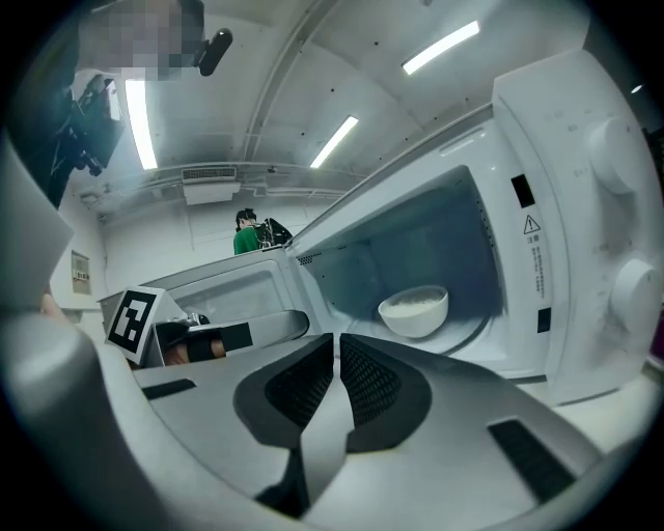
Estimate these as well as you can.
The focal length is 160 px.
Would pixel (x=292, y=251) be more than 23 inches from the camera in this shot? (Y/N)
N.
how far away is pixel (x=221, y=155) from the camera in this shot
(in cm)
Pixel (x=221, y=155) sits about 207.1 centimetres away.
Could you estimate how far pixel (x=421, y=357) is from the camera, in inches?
It's 2.5 inches away.
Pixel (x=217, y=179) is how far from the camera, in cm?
Around 206.9 centimetres.
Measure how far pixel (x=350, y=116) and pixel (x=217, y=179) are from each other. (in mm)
2347 millimetres or so.
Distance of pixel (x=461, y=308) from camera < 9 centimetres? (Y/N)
N.
